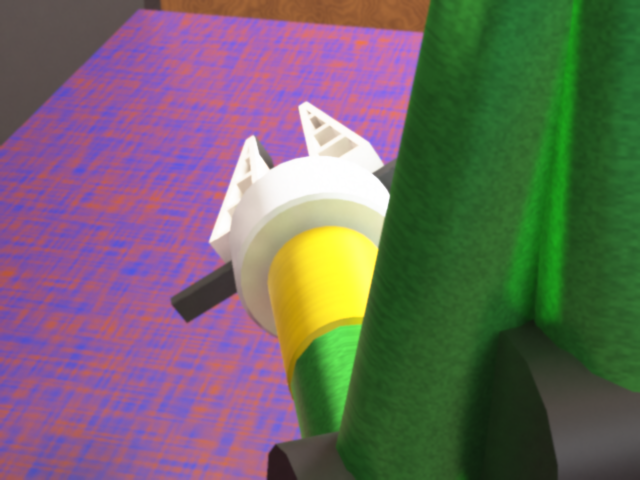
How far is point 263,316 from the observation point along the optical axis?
1.560 feet

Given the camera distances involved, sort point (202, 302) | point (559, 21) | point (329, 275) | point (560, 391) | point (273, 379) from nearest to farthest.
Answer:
point (559, 21)
point (560, 391)
point (329, 275)
point (202, 302)
point (273, 379)

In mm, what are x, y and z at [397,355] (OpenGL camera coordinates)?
(19, -28, -305)

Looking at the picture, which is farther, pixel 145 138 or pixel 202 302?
pixel 145 138

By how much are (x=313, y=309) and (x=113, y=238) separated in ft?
1.137

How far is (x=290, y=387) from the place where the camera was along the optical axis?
0.412 meters

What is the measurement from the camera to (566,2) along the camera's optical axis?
0.851ft

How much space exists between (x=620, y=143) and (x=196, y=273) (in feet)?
1.517

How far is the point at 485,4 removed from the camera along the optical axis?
0.263m

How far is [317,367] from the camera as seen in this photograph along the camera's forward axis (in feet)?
1.278

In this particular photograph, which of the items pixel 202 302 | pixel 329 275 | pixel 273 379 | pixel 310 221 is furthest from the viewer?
pixel 273 379

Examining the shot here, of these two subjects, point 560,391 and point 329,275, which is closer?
point 560,391

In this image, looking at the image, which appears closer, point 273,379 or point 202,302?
point 202,302

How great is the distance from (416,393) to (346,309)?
0.338ft

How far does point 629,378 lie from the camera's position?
28.5 cm

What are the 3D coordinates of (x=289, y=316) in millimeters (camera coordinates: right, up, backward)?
(-10, -26, -423)

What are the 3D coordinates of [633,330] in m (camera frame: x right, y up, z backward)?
(0.069, -0.020, -0.280)

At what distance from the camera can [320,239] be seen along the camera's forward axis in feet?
1.474

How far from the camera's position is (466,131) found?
0.275m

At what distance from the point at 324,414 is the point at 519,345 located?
0.310 ft

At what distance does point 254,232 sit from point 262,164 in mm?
106

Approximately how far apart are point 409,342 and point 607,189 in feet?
0.205

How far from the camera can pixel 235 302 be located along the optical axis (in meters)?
0.680
